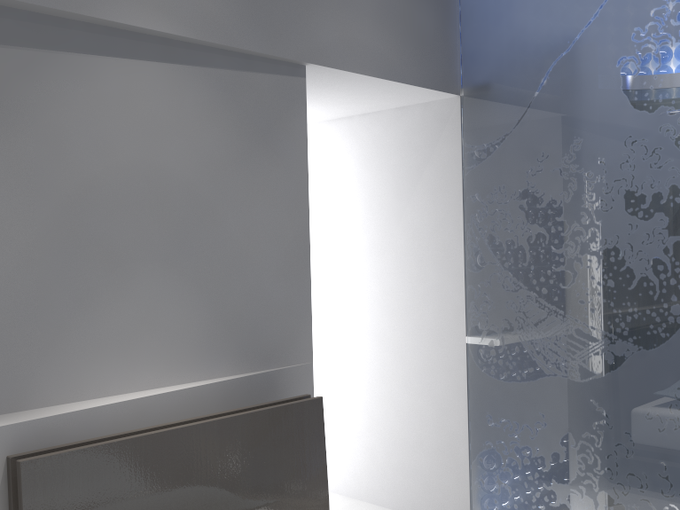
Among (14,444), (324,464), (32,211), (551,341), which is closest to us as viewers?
(14,444)

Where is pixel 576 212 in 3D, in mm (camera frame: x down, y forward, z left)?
(-172, 3173, -955)

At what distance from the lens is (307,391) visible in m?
2.89

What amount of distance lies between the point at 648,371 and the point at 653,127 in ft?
3.01

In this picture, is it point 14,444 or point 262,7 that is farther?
point 262,7

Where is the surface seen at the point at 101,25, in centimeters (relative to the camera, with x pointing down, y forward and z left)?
(-68, 232, 71)

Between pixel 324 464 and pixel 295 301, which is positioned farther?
pixel 295 301

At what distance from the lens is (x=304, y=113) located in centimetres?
290

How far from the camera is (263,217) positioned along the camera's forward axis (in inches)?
109

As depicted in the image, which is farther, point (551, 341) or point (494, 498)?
point (494, 498)

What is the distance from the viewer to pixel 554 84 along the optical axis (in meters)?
3.23

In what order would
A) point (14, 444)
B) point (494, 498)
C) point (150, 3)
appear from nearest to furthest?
point (14, 444), point (150, 3), point (494, 498)

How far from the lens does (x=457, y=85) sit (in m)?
3.57

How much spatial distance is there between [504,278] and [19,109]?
210 centimetres

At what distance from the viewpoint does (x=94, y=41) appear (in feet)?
7.56

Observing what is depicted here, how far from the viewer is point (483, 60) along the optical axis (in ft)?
11.4

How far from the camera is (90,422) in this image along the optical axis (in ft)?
7.12

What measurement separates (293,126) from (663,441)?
5.93 feet

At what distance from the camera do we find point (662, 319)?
2941 mm

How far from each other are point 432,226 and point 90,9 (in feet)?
6.44

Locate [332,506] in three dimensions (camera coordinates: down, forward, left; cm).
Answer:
(128, 403, 4)

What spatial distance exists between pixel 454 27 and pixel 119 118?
5.89 feet

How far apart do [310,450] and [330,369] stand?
164 cm
